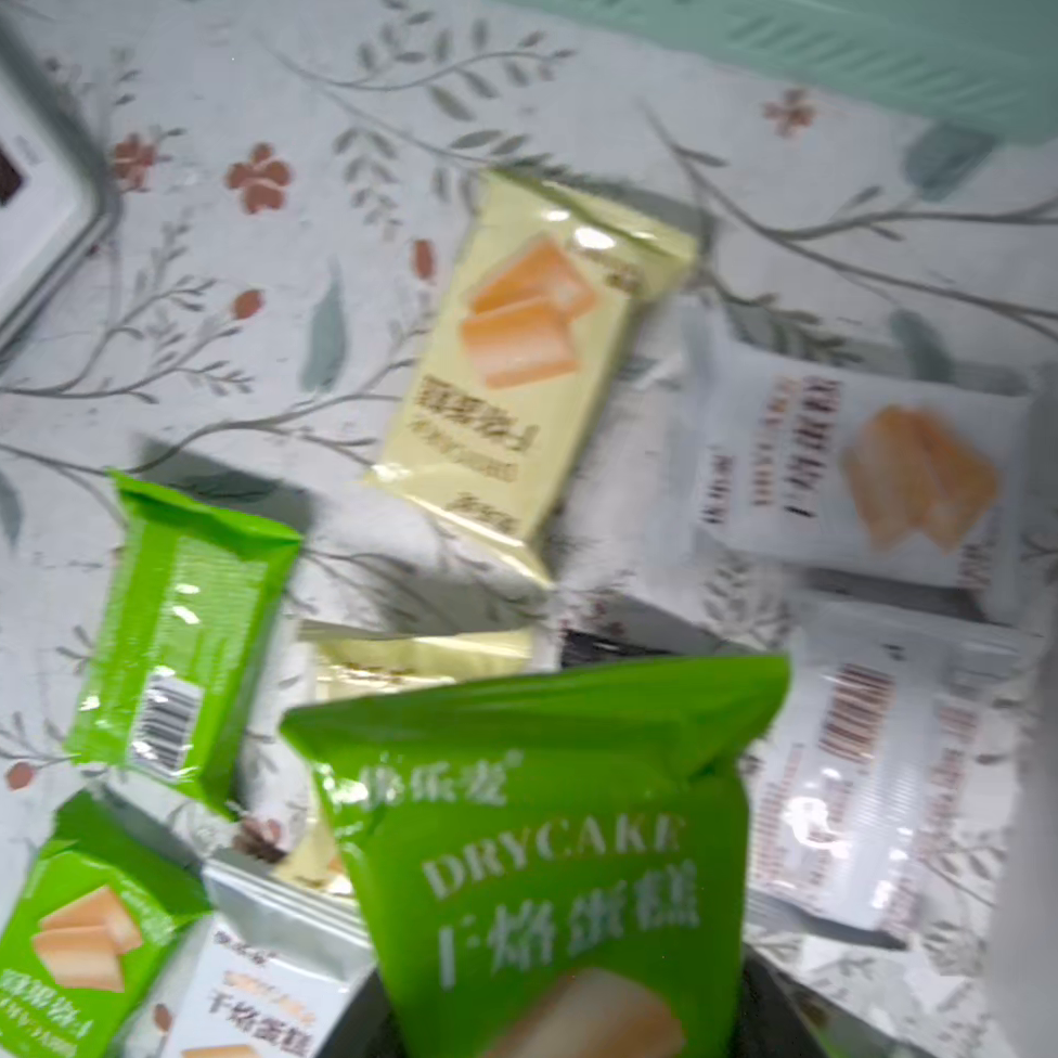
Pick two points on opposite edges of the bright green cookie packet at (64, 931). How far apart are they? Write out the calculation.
True span: about 4.2 cm
Edge pixels: (16, 905), (153, 980)
Span in the image = sqrt((153 - 16)^2 + (980 - 905)^2) = 156 px
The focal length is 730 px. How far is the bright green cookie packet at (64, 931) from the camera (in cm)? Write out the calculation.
Depth = focal length * true span / span in the image = 730 * 4.2 / 156 = 19.7 cm
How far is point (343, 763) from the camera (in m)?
0.065
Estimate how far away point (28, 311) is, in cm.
19.6
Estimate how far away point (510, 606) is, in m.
0.190
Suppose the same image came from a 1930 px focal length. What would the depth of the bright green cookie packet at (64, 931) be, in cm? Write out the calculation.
Depth = focal length * true span / span in the image = 1930 * 4.2 / 156 = 52.0 cm
